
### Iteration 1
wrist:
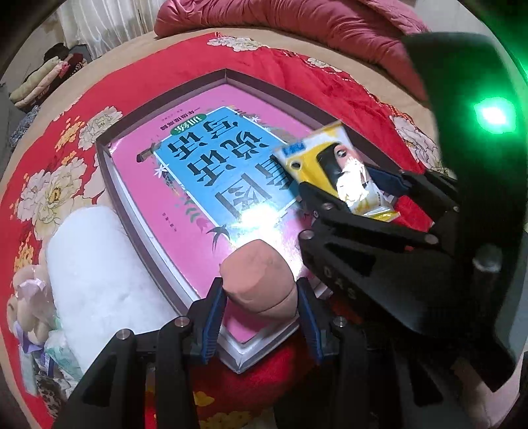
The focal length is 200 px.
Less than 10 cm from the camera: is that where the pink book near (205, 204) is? Nope.
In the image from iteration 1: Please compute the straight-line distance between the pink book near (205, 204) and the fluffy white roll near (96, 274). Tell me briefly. About 10.9 cm.

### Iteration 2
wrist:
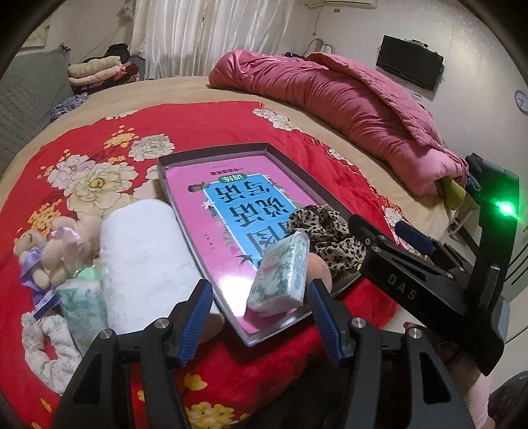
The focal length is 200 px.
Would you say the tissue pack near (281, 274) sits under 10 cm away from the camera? Nope.
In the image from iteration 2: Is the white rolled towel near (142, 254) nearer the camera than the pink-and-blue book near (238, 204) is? Yep.
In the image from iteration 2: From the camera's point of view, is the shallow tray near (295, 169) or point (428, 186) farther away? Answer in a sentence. Point (428, 186), it's more distant.

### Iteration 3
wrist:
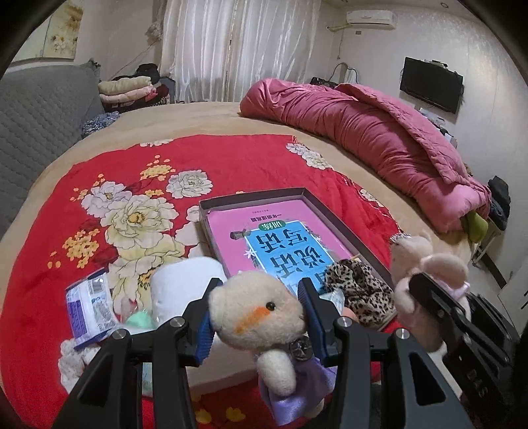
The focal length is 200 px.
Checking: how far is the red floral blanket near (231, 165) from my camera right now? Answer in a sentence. It's 52.3 cm away.
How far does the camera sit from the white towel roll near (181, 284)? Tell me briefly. Estimated at 17.4 cm.
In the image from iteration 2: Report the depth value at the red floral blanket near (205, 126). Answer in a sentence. It's about 47.6 cm away.
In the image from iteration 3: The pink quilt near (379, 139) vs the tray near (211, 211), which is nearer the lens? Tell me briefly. Closer: the tray
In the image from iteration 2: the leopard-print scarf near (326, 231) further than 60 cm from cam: Nope.
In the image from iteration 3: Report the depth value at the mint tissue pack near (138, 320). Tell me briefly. 16.5 cm, roughly.
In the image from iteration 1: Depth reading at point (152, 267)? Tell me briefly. Looks like 12.5 cm.
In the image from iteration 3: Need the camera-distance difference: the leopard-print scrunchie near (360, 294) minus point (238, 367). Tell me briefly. 9.5 cm more distance.
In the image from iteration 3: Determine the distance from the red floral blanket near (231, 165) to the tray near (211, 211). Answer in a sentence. I get 22.5 cm.
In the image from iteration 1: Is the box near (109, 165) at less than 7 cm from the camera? Nope.
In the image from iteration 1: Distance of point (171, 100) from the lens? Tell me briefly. Roughly 22.5 cm from the viewpoint.
